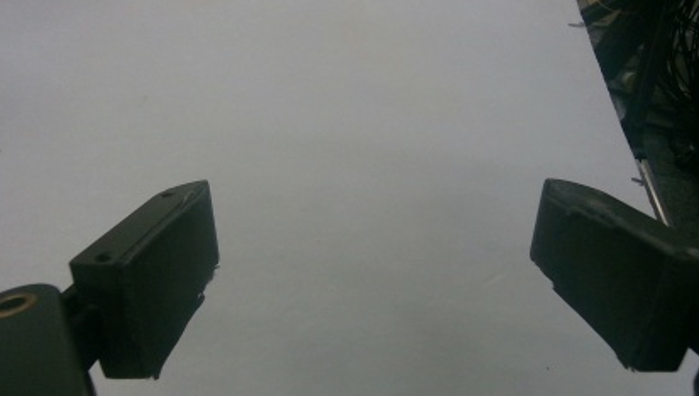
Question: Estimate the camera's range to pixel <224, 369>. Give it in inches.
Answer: 4.8

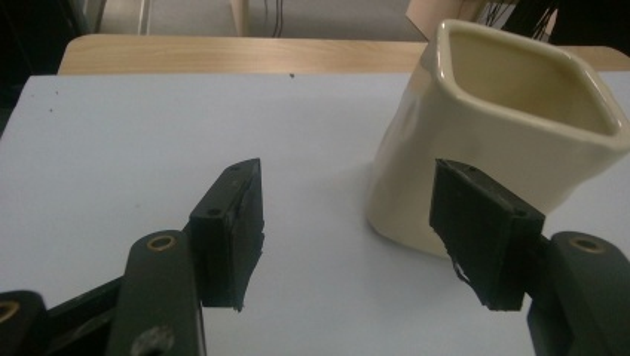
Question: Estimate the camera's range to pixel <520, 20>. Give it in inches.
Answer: 51.9

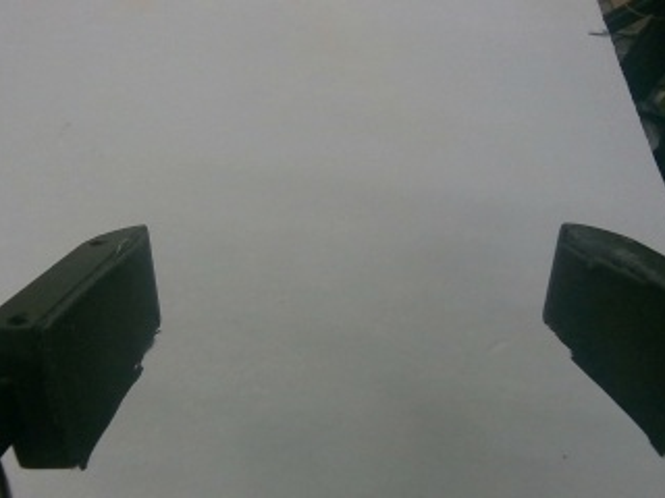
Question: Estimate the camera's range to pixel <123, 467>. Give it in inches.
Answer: 4.7

